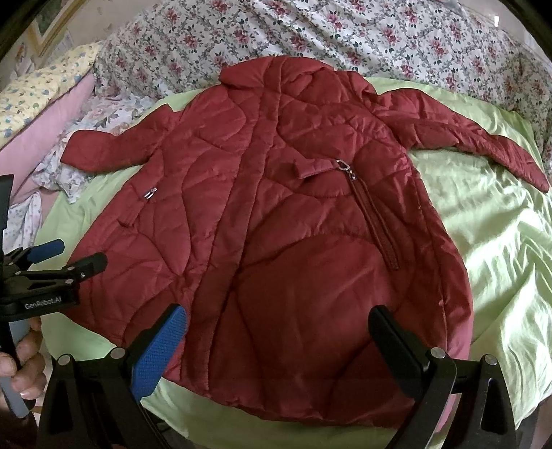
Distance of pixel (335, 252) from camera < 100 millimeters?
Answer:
no
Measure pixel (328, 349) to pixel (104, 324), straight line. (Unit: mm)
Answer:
259 millimeters
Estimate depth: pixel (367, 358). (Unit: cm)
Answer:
11.2 centimeters
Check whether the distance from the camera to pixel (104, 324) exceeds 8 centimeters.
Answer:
yes
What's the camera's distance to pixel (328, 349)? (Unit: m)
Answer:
0.125 meters
